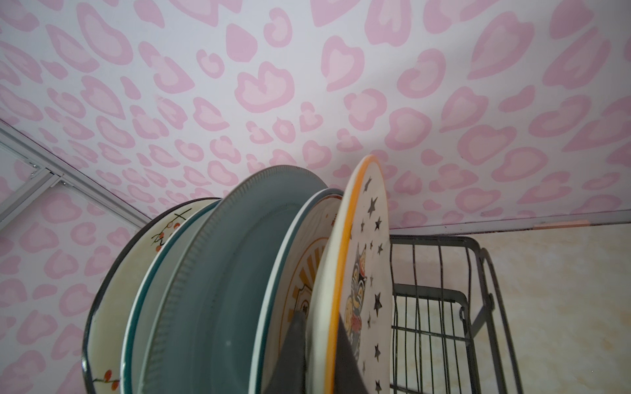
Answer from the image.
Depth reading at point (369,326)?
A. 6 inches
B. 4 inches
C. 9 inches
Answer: A.
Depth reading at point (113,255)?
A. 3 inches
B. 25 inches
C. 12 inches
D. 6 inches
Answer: B.
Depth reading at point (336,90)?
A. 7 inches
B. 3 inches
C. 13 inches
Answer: C.
